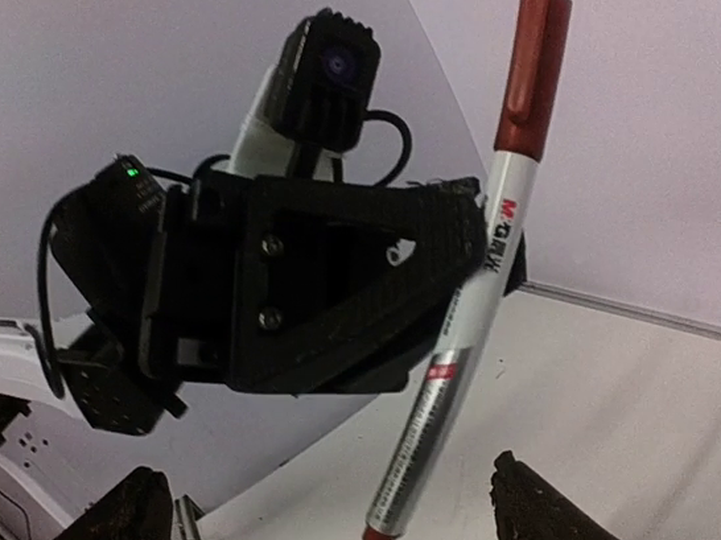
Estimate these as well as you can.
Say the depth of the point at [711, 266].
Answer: Around 49 cm.
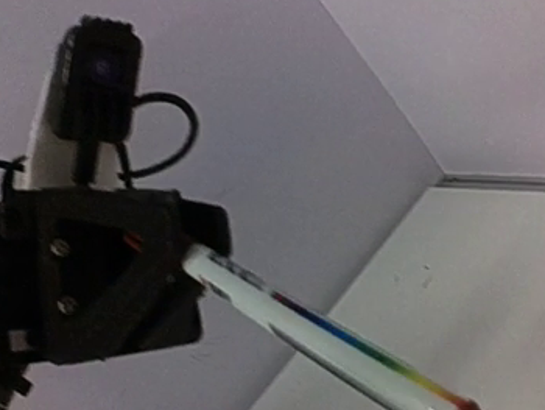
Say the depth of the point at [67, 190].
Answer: Around 19 cm.
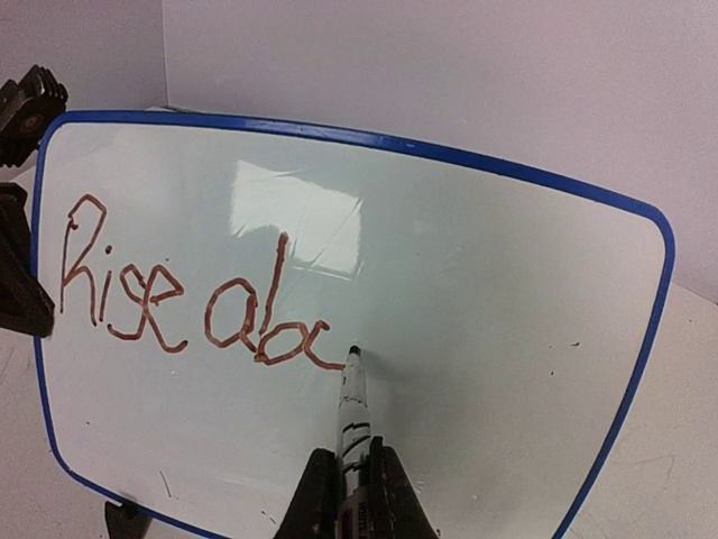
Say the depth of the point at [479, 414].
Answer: Around 14 cm.
